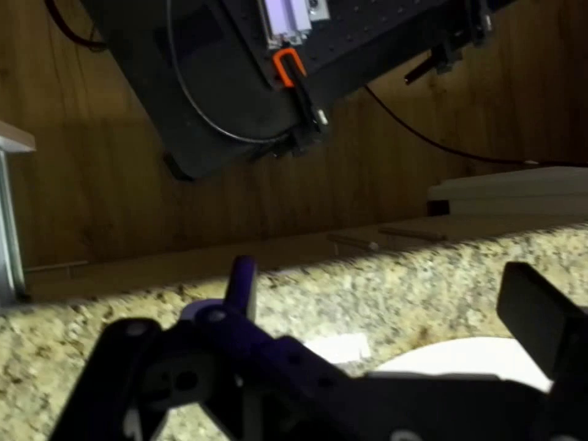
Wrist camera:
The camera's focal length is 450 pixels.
Pixel (3, 82) lies at roughly 1.17 metres from the camera.
Given pixel (86, 207) and pixel (426, 154), the farther one from the lens is pixel (426, 154).
Seen from the camera, pixel (243, 62) lies at a depth of 0.52 metres.
From the lens, pixel (519, 248) is about 0.47 metres away.
The photo places pixel (388, 169) at a depth of 1.38 metres.
The camera depth at pixel (243, 201) is 1.29 metres.
